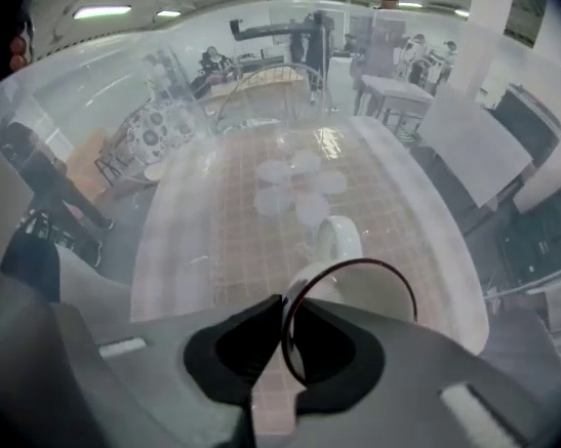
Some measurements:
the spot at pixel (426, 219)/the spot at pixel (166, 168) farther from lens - the spot at pixel (166, 168)
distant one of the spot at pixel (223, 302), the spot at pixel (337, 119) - the spot at pixel (337, 119)
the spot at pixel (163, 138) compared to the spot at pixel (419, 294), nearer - the spot at pixel (419, 294)
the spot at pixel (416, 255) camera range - 0.197 m
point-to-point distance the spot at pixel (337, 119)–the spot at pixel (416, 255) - 0.397 m
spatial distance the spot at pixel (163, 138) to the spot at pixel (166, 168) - 0.589 m
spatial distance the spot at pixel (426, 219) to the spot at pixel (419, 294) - 0.139 m
